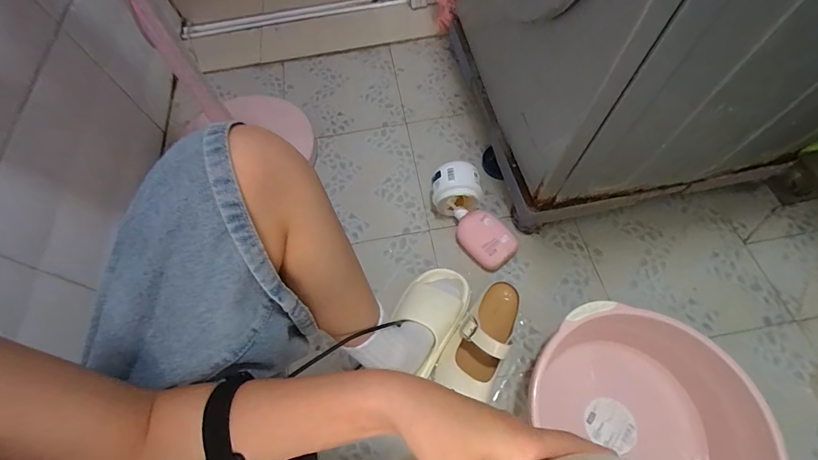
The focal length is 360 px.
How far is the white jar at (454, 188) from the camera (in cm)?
74.8
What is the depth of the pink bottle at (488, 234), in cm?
73.3
